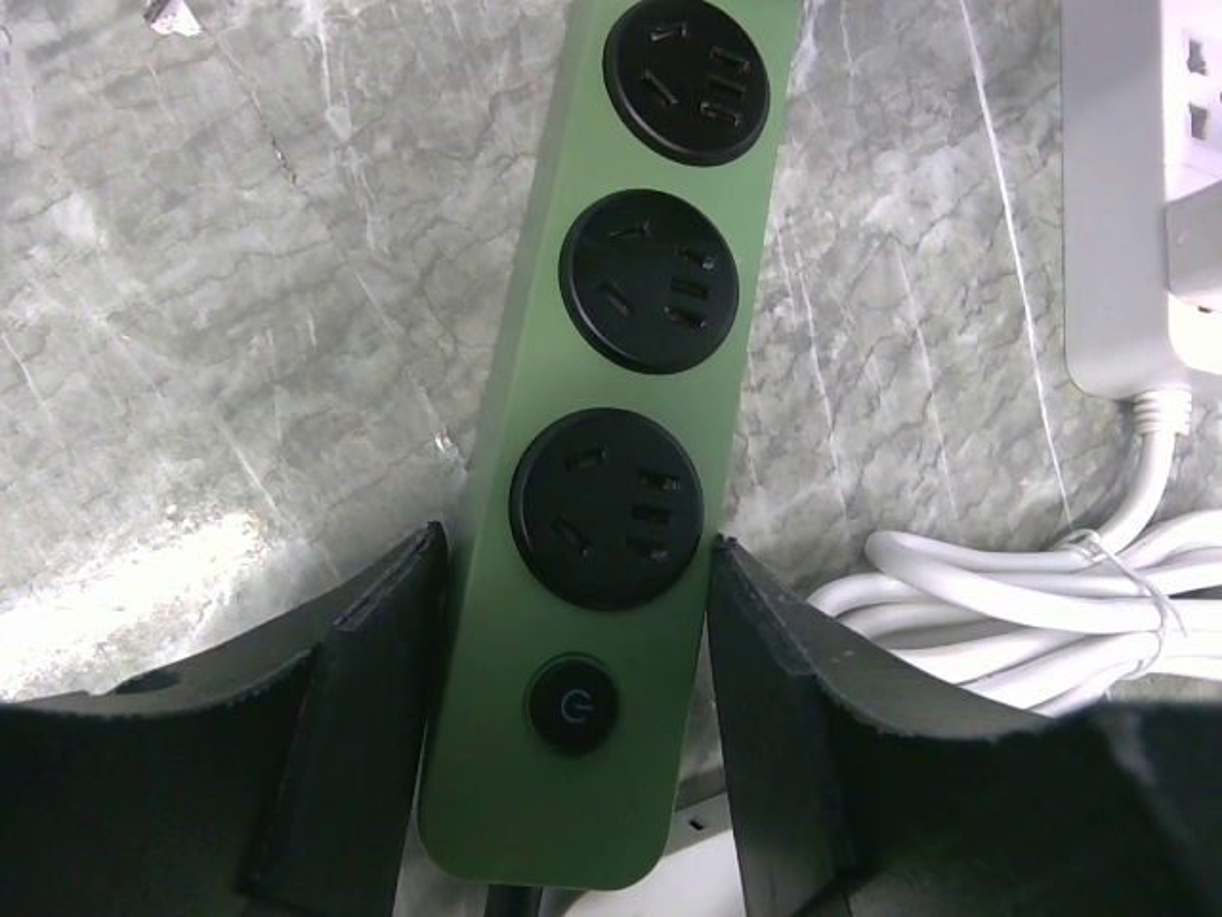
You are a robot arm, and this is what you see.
Q: After a quarter turn clockwise, is the white power strip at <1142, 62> below or above the round switch button at <575, 702>?
A) above
B) below
A: B
Q: Which way do you tap the round switch button at <575, 702>, right or left in this view, to close the gap between it and the white power strip?
A) right
B) left
A: A
Q: Considering only the white power strip and the round switch button at <575, 702>, is the round switch button at <575, 702> in the background or the foreground?
A) the background
B) the foreground
A: B
Q: Which of the white power strip or the round switch button at <575, 702> would a wiper moving downward from the image's top border reach sooner?
A) the round switch button
B) the white power strip
A: B
